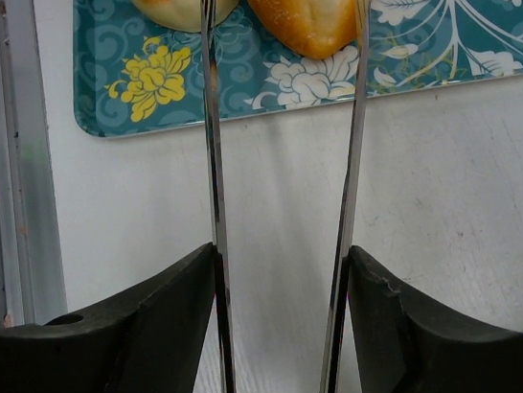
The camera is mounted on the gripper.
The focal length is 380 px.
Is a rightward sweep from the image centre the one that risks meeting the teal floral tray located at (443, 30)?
yes
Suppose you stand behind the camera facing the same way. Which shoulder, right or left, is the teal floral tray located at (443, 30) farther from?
left
